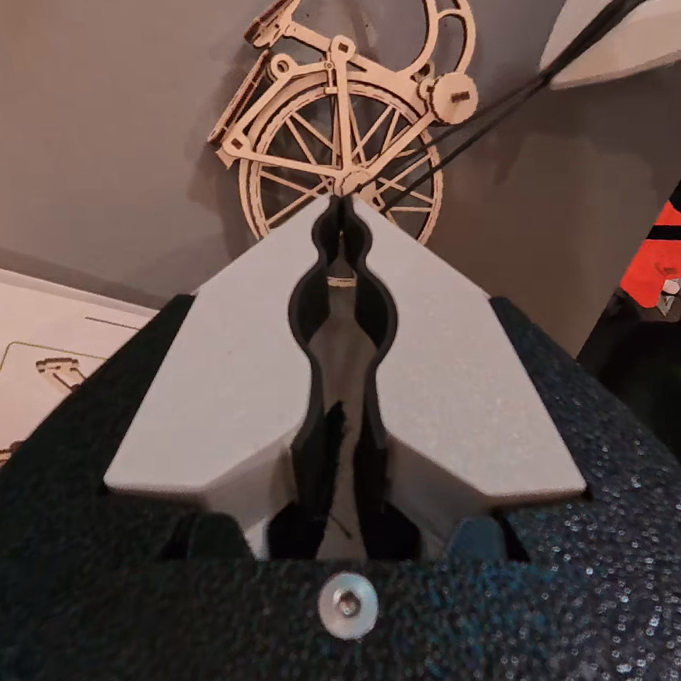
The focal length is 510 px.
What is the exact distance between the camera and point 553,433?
2.93 inches

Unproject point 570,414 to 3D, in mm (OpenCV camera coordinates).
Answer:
(33, 10, 77)

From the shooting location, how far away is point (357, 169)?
15.6 centimetres

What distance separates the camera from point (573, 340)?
0.251 m

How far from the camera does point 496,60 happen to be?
0.196 metres

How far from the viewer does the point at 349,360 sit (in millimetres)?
194

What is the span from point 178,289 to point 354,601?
122 millimetres

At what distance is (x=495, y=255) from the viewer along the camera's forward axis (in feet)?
0.714

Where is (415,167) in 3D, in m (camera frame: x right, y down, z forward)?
(0.026, -0.061, 0.168)

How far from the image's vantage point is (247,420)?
0.248ft

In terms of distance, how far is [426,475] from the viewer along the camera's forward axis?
0.072 metres

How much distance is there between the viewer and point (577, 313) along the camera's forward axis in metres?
0.249

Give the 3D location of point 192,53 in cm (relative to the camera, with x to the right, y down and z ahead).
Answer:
(-4.6, -8.9, 14.3)

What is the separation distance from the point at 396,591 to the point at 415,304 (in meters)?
0.050
